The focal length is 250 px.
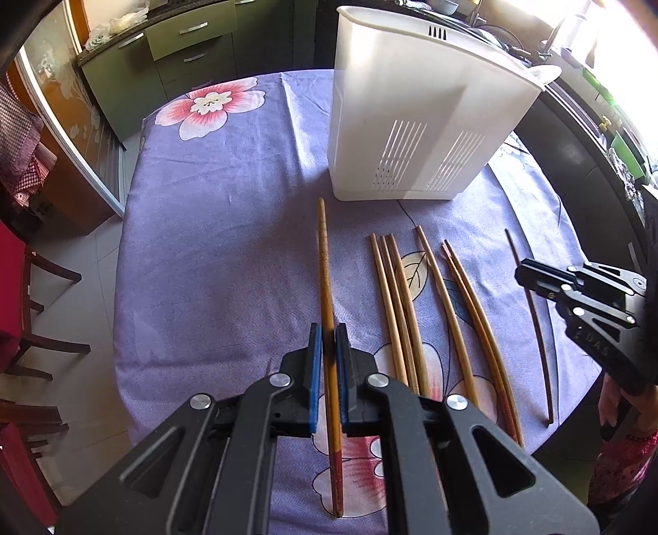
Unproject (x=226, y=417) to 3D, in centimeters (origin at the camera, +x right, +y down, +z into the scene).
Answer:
(-3.2, 4.7, 6.6)

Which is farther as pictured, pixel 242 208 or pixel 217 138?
pixel 217 138

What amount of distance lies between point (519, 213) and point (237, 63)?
1708 millimetres

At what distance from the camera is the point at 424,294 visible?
198 millimetres

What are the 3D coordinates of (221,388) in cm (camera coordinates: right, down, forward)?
(-7.7, 8.7, 15.9)

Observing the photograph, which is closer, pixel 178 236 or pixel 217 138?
pixel 178 236

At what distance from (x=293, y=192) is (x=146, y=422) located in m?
0.242

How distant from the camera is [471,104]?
0.117 m

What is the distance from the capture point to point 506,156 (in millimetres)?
288

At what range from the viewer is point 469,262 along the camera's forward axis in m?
0.212

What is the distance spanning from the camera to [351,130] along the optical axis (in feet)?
0.468

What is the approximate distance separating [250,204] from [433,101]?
0.170 meters

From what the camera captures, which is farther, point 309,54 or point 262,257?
point 309,54

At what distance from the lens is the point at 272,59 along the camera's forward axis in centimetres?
121.6

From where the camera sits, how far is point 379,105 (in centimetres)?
12.3

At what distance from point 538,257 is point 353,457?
29.2 centimetres

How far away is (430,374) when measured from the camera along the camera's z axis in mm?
175
